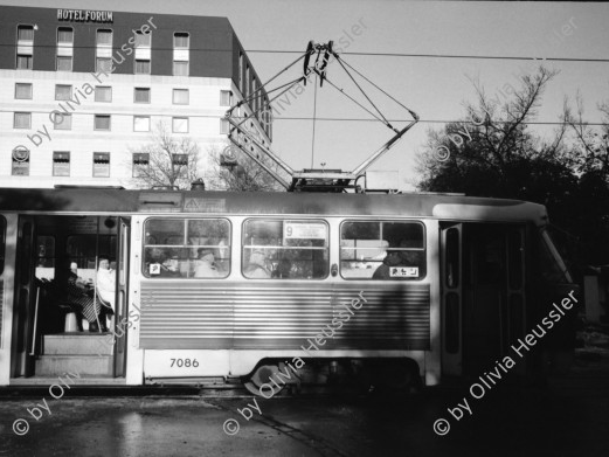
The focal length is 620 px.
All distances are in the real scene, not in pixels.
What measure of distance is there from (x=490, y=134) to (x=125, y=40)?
30015 mm

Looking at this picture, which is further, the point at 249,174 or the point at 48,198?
the point at 249,174

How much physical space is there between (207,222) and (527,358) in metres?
5.21

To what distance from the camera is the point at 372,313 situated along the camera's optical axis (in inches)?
359

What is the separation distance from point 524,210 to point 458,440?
13.0ft

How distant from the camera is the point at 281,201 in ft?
30.3

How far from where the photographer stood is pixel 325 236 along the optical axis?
9.22 meters

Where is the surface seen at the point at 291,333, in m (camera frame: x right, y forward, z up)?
(-0.19, 9.01, -1.54)

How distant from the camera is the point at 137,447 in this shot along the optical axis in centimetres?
681

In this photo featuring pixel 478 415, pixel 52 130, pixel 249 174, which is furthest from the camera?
pixel 52 130

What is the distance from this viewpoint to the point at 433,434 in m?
7.53

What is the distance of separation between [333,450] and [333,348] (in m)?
2.39

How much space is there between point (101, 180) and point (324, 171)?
39.4m

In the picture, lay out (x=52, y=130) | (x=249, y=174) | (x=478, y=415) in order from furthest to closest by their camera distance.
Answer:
(x=52, y=130)
(x=249, y=174)
(x=478, y=415)

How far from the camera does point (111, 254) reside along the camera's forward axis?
37.4 ft

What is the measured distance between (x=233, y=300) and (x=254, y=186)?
25354 mm

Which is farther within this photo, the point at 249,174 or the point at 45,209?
the point at 249,174

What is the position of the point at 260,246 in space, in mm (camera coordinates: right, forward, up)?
(-660, 9149, -261)

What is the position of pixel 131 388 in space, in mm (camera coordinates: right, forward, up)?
(-2898, 10293, -2683)

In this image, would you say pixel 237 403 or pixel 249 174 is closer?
pixel 237 403

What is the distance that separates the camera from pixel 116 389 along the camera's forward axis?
33.3 feet

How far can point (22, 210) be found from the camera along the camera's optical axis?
9.11 metres

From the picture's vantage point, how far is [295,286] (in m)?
9.06
